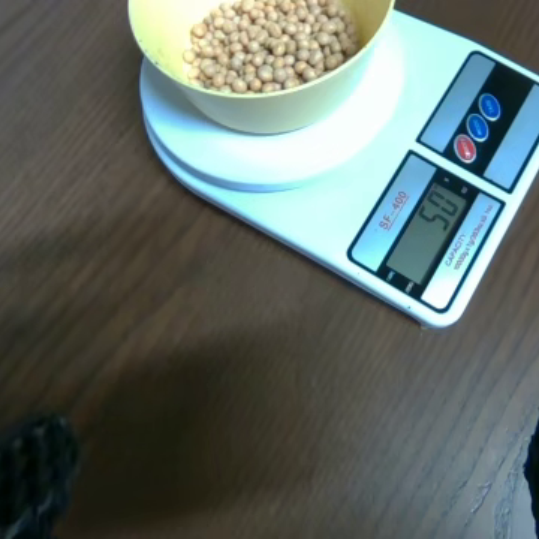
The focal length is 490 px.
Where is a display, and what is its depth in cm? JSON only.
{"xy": [440, 210], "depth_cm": 24.3}
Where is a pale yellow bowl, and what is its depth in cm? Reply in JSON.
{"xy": [283, 111], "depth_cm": 21.4}
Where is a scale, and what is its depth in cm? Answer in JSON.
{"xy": [387, 189], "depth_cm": 24.7}
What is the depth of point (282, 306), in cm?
25.2
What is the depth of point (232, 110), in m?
0.211
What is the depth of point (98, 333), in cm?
25.5
